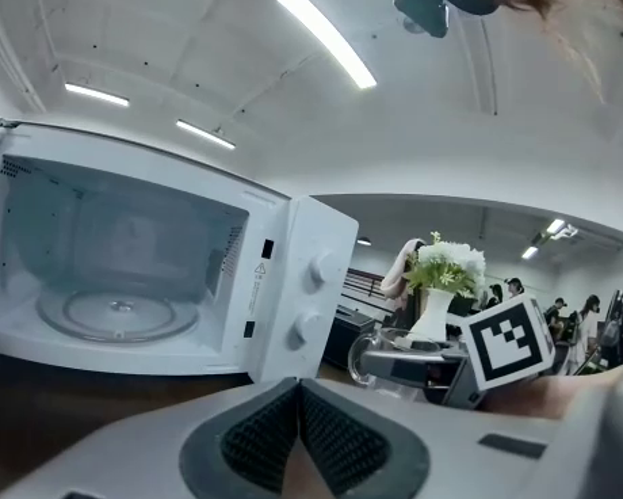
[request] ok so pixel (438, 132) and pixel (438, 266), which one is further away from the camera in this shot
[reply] pixel (438, 132)
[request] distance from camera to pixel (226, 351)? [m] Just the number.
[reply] 0.22
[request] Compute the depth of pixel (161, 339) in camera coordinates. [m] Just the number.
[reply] 0.20
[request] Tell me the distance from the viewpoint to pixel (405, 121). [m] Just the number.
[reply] 2.85
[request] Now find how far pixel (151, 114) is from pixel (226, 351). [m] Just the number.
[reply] 5.69
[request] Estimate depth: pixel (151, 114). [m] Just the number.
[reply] 3.43
